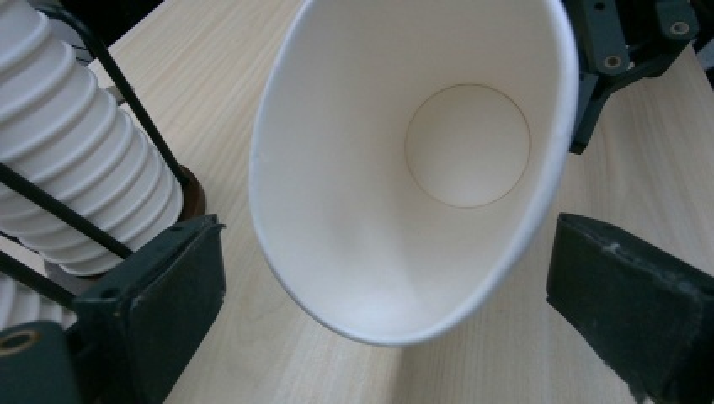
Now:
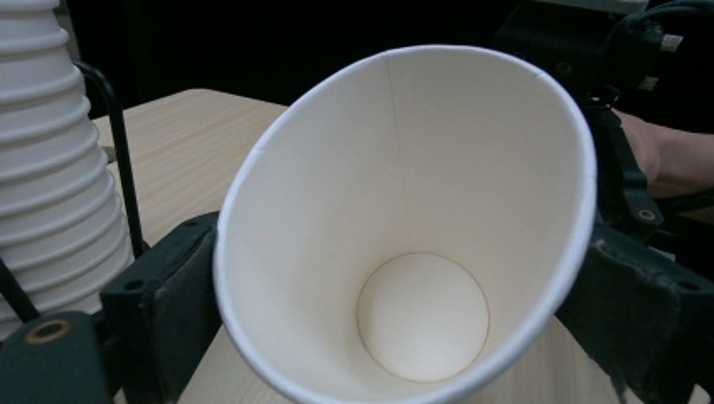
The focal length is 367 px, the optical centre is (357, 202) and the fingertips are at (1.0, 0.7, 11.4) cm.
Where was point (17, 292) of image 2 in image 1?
[97, 233]
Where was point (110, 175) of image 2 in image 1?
[125, 115]
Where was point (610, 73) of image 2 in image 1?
out of view
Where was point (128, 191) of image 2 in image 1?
[148, 125]
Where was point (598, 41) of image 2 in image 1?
out of view
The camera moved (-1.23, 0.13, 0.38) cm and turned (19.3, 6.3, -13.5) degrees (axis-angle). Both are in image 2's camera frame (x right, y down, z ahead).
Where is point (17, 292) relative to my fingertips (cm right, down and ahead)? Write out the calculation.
Match in image 1: (97, 233)
Lens distortion: small
Corrected for the turn = (97, 233) rotated by (-19.3, -6.3, 13.5) degrees = (-4, 294)
Parallax in x = -4 - 17 = -21 px
Pixels from centre = -4 - 357 = -361 px
Depth = (focal length × move right - pixels from centre × move ahead) / parallax = (367 × (-1.23) - (-361) × 0.38) / (-21) = (-451.41 - (-137.18)) / (-21) = -314.23 / (-21) = 15.0 cm
Right of the camera = (x - centre x) × depth / focal length = (17 - 357) × 15.0 / 367 = -13.9 cm
Down from the camera = (y - centre y) × depth / focal length = (292 - 202) × 15.0 / 367 = 3.7 cm
From the fingertips = (right, down, depth) - fingertips = (-13.9, 3.7, 15.0) - (1.0, 0.7, 11.4) = (-14.9, 3.0, 3.6) cm
Between the fingers? no
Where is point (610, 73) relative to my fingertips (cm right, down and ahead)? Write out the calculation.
Match in image 1: out of view, so can't triangulate
Depth by eye ≈ 15.2 cm
Right of the camera = (x - centre x) × depth / focal length = (610 - 357) × 15.2 / 367 = 10.5 cm
Down from the camera = (y - centre y) × depth / focal length = (73 - 202) × 15.2 / 367 = -5.3 cm
From the fingertips = (right, down, depth) - fingertips = (10.5, -5.3, 15.2) - (1.0, 0.7, 11.4) = (9.5, -6.0, 3.8) cm
Between the fingers? no
